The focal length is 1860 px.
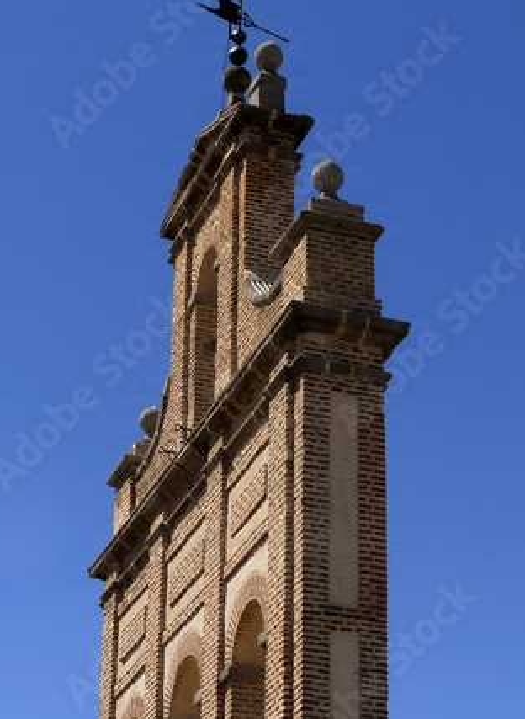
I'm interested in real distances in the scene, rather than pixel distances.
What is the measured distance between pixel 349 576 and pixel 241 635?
2.17m

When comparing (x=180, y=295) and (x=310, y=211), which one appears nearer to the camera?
(x=310, y=211)

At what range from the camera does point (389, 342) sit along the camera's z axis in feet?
54.6

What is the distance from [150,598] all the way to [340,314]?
577 centimetres

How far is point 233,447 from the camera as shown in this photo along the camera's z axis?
18211mm

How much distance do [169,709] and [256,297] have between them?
4.69m

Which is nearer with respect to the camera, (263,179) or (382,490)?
(382,490)

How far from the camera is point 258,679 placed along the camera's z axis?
17554 millimetres

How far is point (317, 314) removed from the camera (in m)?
16.4

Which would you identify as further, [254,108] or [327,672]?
[254,108]

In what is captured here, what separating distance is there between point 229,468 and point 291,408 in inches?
85.2

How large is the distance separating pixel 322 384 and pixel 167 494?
456 cm

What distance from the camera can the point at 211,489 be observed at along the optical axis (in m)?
18.8

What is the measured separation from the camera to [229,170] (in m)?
20.2

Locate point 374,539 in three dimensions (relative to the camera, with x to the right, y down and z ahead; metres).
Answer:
(0.97, 1.55, 16.01)

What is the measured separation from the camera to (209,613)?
1826cm

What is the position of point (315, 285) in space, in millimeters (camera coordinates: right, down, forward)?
(476, -665, 16699)

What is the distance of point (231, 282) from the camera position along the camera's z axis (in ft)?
63.7

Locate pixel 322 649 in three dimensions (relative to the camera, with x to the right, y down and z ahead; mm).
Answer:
(498, 2414, 15456)

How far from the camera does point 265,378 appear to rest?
1730cm

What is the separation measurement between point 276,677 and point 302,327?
121 inches
